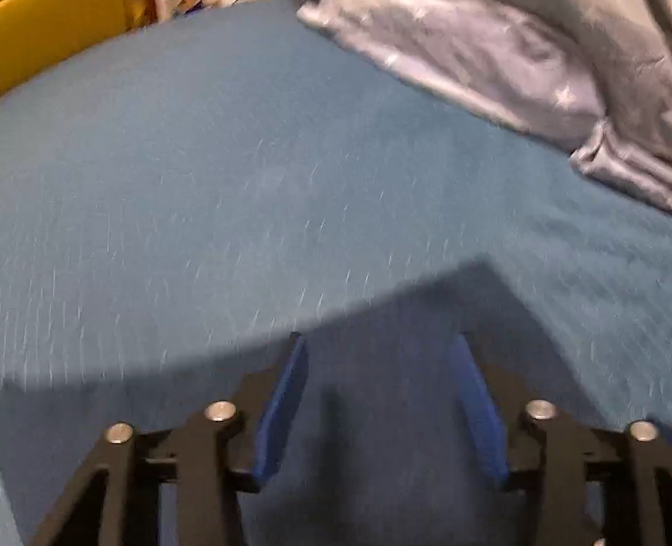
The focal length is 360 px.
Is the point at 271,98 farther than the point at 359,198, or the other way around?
the point at 271,98

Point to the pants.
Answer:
[372,481]

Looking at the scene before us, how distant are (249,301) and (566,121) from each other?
364 mm

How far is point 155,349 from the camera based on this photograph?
0.626ft

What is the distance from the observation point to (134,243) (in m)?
0.252

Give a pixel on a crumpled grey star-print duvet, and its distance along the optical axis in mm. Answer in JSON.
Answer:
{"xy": [588, 41], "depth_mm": 242}

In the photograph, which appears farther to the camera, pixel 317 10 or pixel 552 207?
pixel 317 10

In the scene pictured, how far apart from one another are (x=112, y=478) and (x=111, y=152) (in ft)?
1.357

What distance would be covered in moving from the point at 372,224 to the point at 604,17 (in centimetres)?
31.0

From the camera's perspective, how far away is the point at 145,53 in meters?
0.683

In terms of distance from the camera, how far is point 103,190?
0.991 ft

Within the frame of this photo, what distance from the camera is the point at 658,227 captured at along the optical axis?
271mm

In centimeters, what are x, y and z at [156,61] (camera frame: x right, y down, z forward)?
(-40.3, -44.2, 61.4)

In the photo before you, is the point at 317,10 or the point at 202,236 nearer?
the point at 202,236

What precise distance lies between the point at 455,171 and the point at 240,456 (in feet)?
1.020

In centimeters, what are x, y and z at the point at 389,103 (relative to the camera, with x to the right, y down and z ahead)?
(6.4, -21.4, 41.8)

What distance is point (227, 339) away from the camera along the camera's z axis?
198 mm

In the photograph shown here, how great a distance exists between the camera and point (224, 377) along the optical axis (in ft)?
0.582

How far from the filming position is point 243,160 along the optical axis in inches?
12.84
